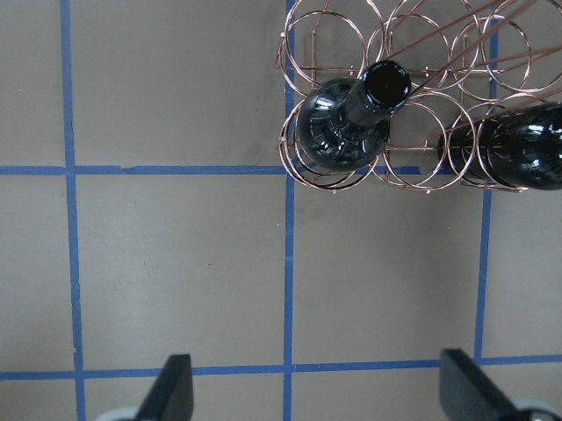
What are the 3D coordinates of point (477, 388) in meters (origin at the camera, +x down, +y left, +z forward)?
(0.053, -0.055, 0.117)

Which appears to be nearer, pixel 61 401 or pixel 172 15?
pixel 172 15

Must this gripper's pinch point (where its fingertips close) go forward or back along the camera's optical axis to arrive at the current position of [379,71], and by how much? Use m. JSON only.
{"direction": "forward", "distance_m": 0.050}

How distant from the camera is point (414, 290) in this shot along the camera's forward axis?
1.604 feet

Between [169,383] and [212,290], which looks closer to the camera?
[169,383]

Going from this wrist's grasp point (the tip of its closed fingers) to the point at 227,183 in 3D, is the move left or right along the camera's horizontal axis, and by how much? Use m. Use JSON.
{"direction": "left", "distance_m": 0.077}

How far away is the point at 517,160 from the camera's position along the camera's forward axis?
326mm

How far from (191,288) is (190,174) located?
5.23 inches

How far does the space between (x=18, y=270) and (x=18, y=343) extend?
86mm

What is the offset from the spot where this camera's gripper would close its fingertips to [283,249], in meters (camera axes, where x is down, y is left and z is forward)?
(-0.011, 0.014, 0.313)

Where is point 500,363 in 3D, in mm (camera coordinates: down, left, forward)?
(196, -268, 507)

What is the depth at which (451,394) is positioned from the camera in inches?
5.32

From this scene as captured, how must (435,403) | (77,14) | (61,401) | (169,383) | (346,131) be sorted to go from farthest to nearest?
(435,403)
(61,401)
(77,14)
(346,131)
(169,383)

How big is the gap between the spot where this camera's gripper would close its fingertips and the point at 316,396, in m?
0.376

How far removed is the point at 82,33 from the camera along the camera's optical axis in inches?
17.04

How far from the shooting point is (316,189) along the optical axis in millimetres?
467

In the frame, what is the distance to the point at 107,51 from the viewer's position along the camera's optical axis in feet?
1.432

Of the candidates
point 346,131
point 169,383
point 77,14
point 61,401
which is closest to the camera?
point 169,383

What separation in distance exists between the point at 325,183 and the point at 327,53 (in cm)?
14.6

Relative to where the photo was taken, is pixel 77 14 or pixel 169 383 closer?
pixel 169 383

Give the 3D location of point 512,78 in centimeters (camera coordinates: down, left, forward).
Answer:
(-15.0, -26.3, 47.0)

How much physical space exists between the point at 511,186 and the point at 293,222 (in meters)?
0.224

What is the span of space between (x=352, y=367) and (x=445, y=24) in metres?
0.413

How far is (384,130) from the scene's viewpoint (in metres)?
0.297

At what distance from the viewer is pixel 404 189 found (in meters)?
0.476

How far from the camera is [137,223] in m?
0.458

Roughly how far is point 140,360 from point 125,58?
342mm
